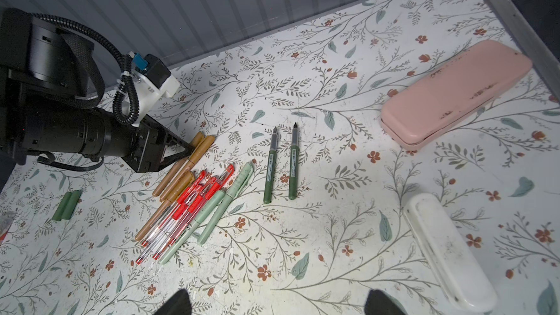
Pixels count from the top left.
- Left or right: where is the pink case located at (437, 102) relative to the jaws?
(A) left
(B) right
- (B)
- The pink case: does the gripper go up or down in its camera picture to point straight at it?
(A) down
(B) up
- (B)
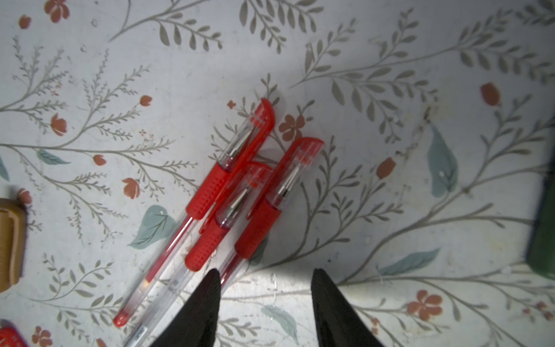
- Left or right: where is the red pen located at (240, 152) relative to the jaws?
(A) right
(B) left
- (B)
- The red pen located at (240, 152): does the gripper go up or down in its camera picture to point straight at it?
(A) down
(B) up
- (B)
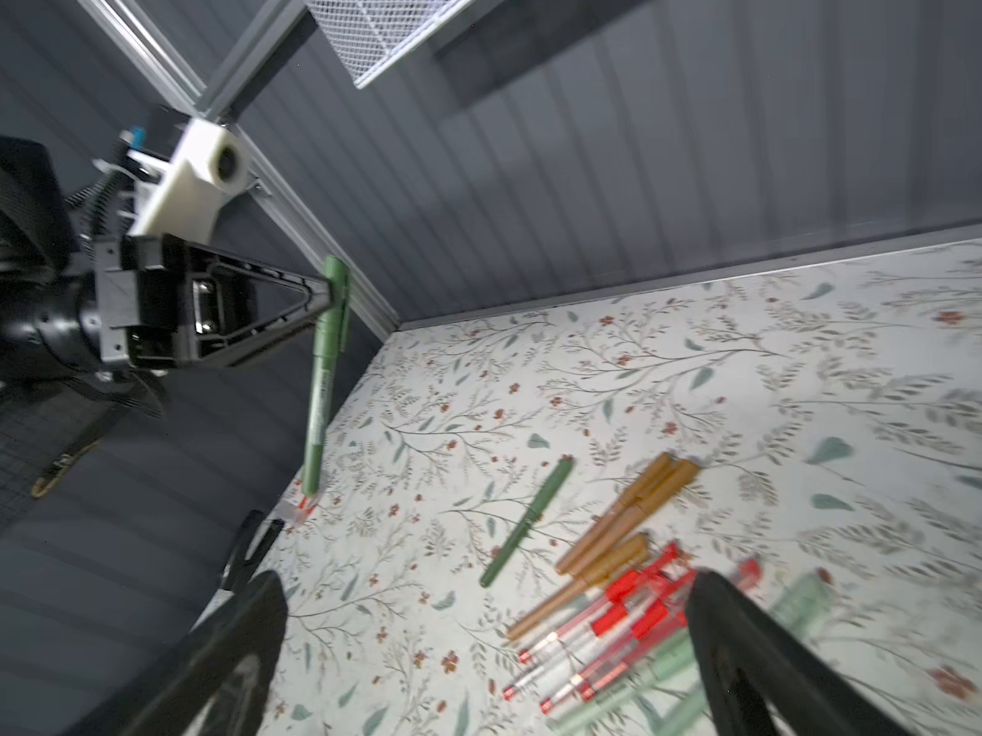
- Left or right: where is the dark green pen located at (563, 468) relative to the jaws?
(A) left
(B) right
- (B)
